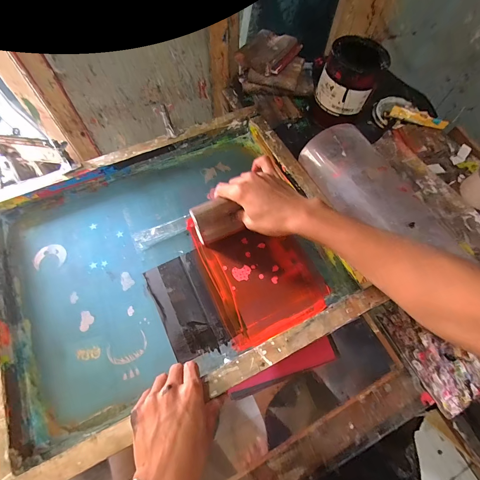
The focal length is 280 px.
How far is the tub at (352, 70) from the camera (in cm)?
53.5
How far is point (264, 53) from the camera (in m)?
0.564
